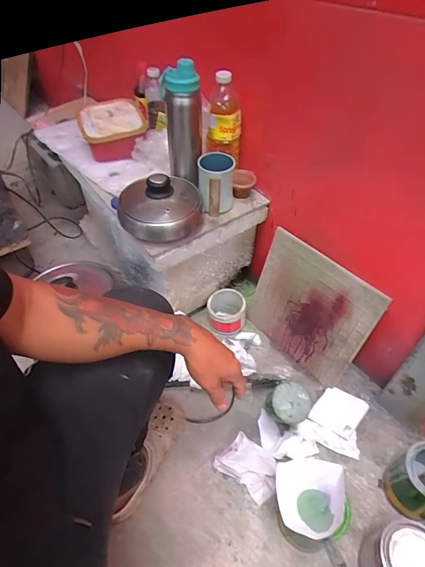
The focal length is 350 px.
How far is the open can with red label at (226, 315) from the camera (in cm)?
98.0
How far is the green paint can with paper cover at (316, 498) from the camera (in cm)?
62.8
